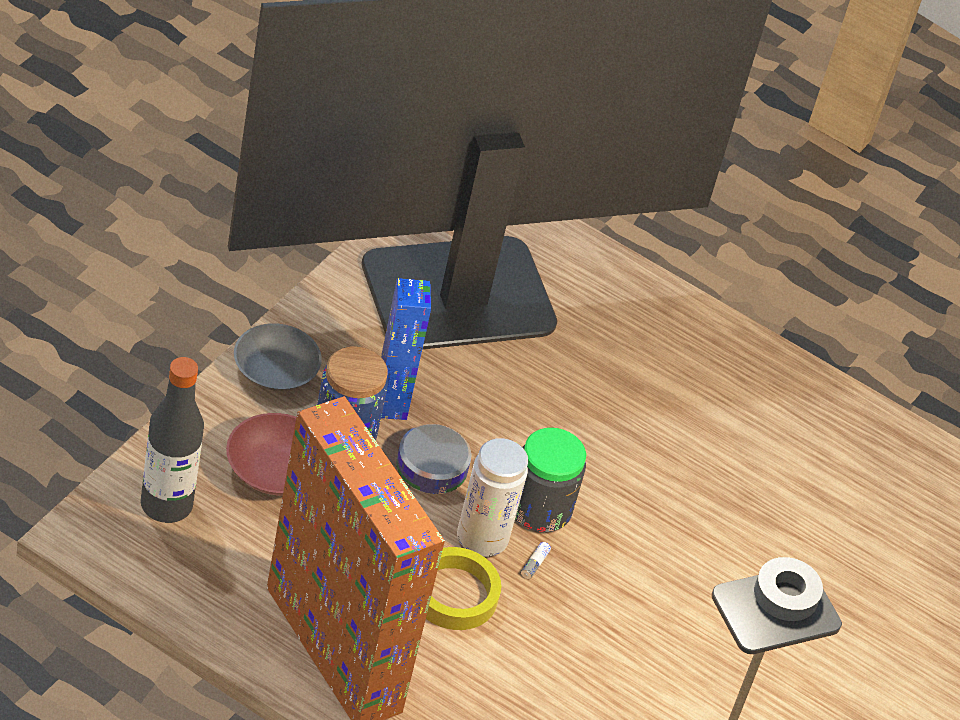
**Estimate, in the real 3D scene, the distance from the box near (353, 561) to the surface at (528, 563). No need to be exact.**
roughly 0.4 m

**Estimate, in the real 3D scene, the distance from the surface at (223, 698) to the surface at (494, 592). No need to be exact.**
roughly 1.0 m

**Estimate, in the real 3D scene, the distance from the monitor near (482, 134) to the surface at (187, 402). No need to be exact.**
roughly 0.5 m

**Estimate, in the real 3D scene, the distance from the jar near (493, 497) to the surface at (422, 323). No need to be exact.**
roughly 0.2 m

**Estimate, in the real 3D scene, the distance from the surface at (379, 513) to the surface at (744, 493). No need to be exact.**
roughly 0.7 m

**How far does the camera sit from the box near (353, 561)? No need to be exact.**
roughly 2.9 m

